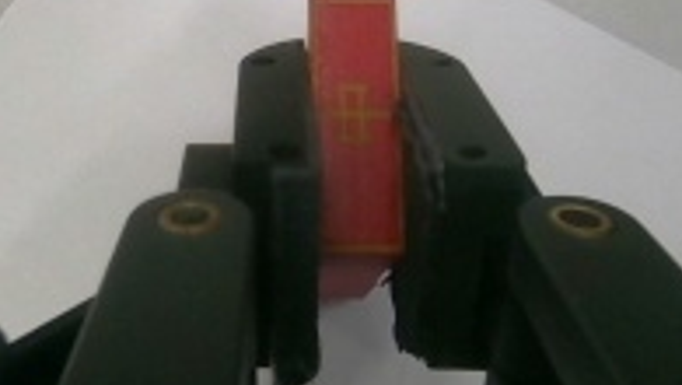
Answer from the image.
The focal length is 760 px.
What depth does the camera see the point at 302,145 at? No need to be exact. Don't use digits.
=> Ninety millimetres.
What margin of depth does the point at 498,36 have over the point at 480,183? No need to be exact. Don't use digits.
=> Fifty-eight millimetres.
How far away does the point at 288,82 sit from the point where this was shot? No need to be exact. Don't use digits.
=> One hundred four millimetres.
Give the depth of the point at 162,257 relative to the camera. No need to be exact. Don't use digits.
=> Seventy-two millimetres.
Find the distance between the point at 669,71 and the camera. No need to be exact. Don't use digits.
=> One hundred forty-six millimetres.
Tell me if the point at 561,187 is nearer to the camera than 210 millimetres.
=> Yes.
